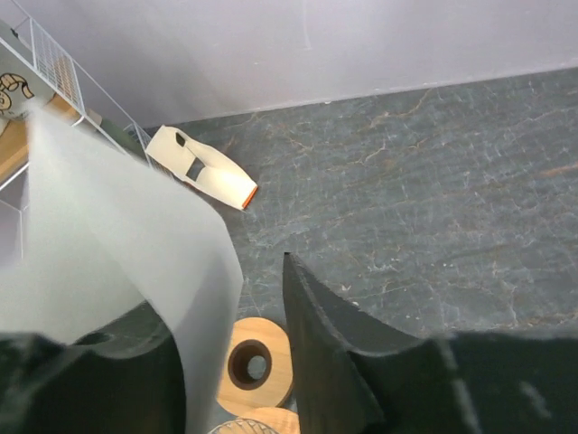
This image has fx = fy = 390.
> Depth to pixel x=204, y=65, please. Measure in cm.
67.0cm
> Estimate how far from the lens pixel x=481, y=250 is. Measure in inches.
19.1in
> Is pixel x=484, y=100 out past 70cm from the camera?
No
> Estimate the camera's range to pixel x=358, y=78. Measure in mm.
640mm
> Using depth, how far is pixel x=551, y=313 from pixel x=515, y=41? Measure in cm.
35.3cm
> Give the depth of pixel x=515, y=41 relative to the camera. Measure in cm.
54.3cm
